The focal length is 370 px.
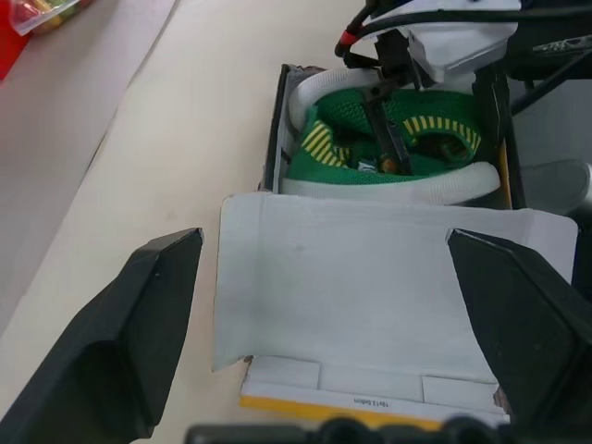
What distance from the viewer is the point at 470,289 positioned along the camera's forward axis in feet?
0.294

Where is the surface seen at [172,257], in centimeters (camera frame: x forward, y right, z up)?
(7.9, -2.7, -0.7)

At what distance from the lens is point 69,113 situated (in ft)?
1.187

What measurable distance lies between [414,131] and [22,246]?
338mm

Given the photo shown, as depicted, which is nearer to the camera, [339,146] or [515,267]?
[515,267]

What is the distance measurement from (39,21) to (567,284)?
486 millimetres

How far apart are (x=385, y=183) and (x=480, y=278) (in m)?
0.174

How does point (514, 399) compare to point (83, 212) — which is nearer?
point (514, 399)

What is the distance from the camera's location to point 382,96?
0.262 m

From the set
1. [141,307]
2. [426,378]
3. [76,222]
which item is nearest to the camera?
[141,307]

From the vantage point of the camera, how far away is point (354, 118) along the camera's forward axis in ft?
0.889

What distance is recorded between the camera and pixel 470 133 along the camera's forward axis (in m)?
0.258

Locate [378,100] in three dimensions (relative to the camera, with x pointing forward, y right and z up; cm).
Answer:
(26.3, 6.1, 9.0)

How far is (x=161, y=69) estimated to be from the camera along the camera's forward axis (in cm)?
37.3

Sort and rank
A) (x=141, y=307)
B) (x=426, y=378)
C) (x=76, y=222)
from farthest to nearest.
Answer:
(x=76, y=222) > (x=426, y=378) > (x=141, y=307)

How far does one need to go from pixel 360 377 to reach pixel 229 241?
0.130 m

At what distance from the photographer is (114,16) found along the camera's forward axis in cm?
40.4

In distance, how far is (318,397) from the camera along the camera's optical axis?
248mm

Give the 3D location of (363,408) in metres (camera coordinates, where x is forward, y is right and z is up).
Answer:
(0.244, 0.047, -0.125)

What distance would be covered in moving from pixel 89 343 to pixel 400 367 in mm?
234

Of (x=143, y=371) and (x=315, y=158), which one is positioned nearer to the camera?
(x=143, y=371)

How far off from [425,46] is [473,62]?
0.111ft

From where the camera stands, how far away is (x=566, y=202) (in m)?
0.409
